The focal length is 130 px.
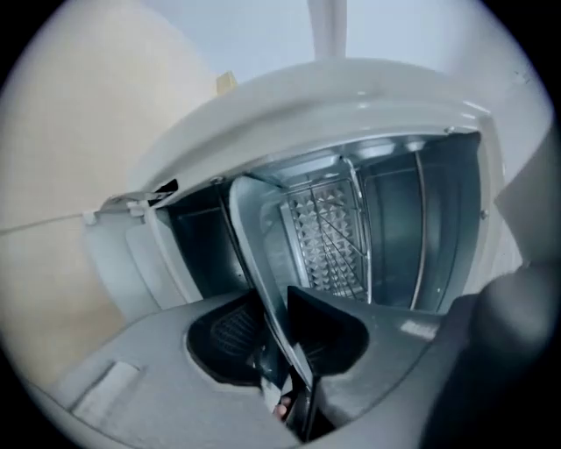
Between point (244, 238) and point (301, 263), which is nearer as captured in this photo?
point (244, 238)

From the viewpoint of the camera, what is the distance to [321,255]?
0.965ft

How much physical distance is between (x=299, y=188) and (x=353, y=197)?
118mm

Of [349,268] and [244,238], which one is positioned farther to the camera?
[349,268]

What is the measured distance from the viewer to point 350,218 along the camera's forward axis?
26.8 centimetres

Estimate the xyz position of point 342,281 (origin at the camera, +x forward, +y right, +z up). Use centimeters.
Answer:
(30.9, 17.0, -15.3)

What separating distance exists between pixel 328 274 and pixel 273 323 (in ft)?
0.874

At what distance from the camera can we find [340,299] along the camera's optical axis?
0.070 m

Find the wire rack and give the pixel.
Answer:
(333, 237)

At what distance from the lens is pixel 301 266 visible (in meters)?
0.288

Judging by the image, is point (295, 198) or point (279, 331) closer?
point (279, 331)

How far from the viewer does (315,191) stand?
0.268 m

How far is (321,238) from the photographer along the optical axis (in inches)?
11.30

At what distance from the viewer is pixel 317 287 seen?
1.012ft

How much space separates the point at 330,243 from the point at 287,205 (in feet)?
0.425

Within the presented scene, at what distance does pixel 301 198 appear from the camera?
0.275 metres

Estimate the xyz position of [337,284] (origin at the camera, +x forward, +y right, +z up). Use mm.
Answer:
(314, 158, -164)

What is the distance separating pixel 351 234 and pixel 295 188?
0.160 meters

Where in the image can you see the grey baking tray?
(254,237)
